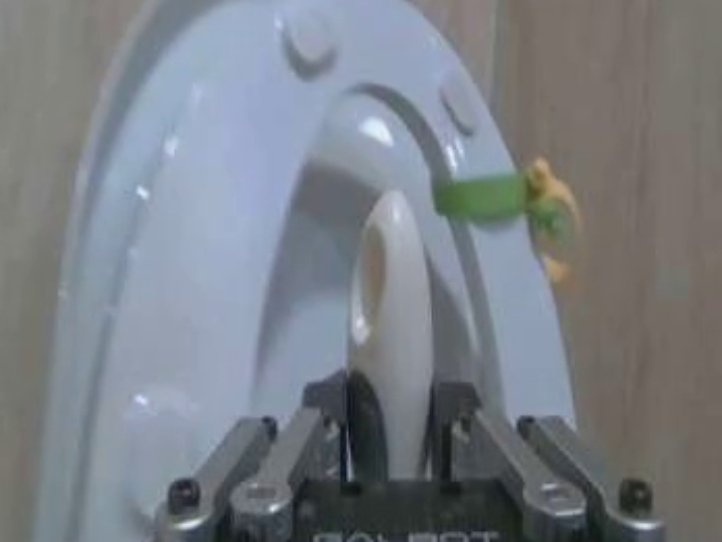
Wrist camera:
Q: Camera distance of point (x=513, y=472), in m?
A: About 0.136 m
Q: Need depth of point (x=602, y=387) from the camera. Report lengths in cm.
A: About 86.4 cm
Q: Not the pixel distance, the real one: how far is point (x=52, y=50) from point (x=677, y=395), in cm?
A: About 72.3 cm
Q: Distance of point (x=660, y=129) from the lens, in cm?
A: About 82.6 cm
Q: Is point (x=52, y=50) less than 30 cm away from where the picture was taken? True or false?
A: False
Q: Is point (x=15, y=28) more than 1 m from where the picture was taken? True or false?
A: False
